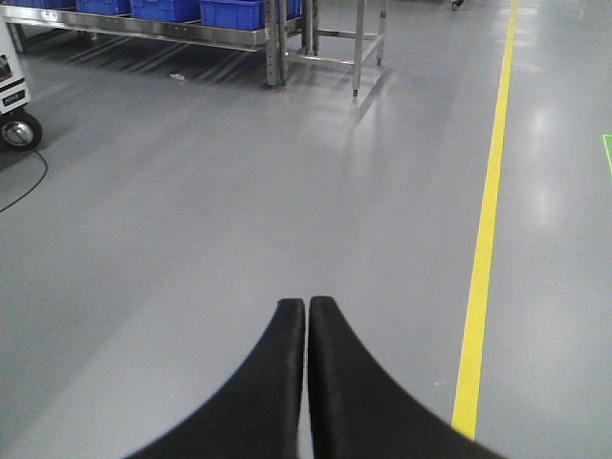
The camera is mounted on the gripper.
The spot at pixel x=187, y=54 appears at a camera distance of 134.8 in.
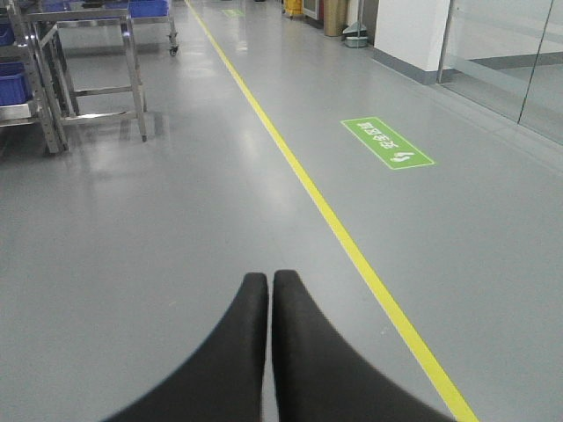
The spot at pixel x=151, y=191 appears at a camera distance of 84.2 in.
